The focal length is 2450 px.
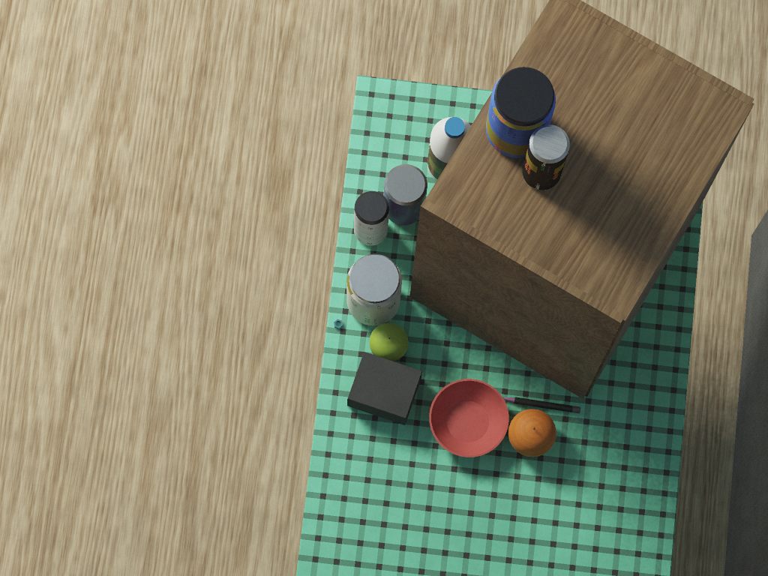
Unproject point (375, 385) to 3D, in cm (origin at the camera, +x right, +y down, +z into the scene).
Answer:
(-1.3, 14.9, 373.4)

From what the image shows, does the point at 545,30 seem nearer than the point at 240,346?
Yes

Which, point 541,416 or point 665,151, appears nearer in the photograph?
point 665,151

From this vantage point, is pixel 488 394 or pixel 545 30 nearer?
pixel 545 30

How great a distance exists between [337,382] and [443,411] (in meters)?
0.17

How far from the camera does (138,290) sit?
4538 mm

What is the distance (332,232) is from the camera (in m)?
4.57

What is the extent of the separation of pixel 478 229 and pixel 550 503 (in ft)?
2.02

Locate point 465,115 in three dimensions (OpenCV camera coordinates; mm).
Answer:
(129, -273, 3900)

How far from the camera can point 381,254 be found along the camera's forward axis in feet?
12.61

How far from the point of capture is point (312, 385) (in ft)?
14.77

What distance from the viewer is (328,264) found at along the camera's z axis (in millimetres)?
4556

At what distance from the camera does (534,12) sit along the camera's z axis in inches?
184.34

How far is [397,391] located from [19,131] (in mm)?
1211

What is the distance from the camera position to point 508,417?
12.296ft

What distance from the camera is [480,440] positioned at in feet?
12.37

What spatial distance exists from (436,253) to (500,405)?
1.204 feet
